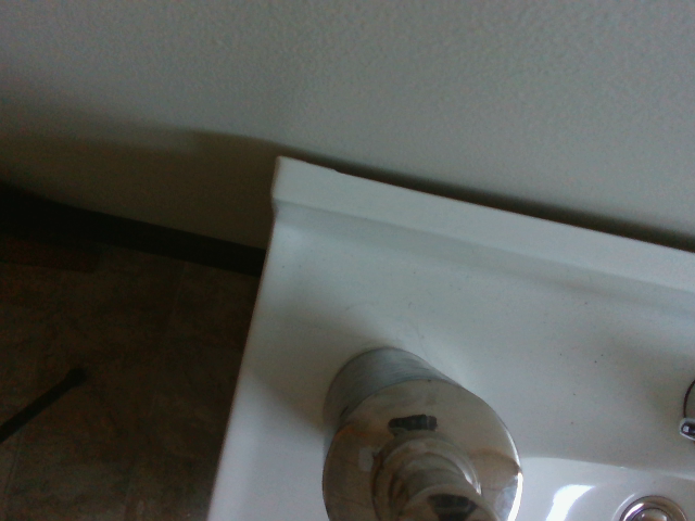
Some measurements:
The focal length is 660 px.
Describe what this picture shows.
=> A shiny, silvery, rounded object stands on the corner of a white sink counter against a pale textured wall, with a dark floor to the left.
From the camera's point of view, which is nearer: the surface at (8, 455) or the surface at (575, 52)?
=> the surface at (575, 52)
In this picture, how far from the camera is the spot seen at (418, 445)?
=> 17.7 centimetres
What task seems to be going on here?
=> It's not clear, but it may involve the shiny object on the sink counter.
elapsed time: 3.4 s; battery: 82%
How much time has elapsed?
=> 3.4 seconds
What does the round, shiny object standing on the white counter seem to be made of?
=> It seems to be made of polished metal.
